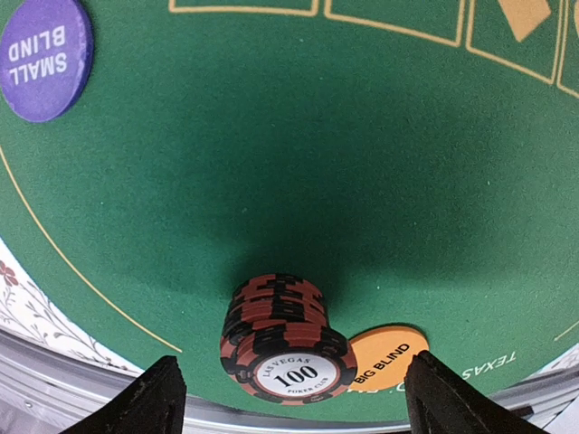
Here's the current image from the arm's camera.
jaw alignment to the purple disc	Left by 8.2 centimeters, then up by 10.9 centimeters.
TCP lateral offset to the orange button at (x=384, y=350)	Right by 4.2 centimeters.
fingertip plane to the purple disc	2.4 centimeters.
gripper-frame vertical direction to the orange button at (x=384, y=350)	Down.
